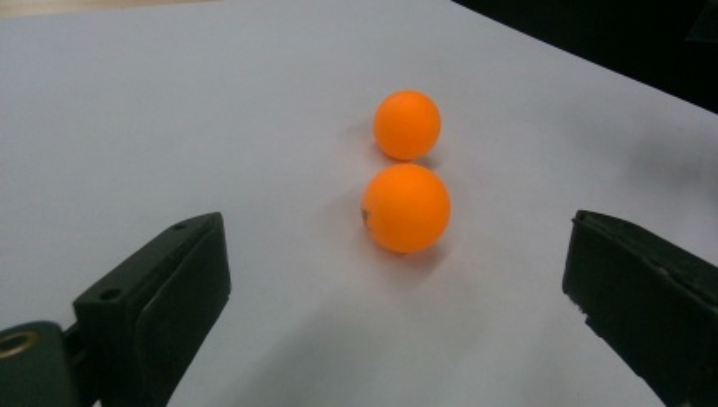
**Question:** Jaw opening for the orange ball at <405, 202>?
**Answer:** about 0.037 m

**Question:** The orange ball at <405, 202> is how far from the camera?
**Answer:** about 0.150 m

